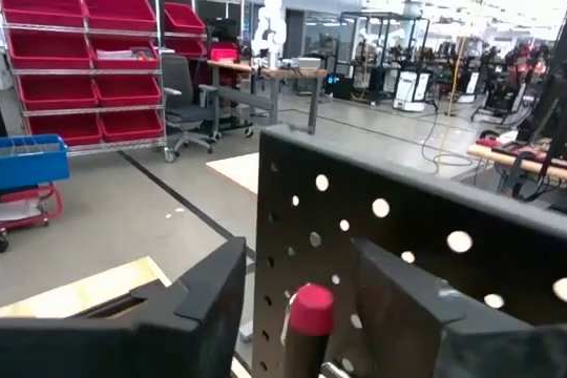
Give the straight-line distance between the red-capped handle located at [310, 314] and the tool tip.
21 millimeters.
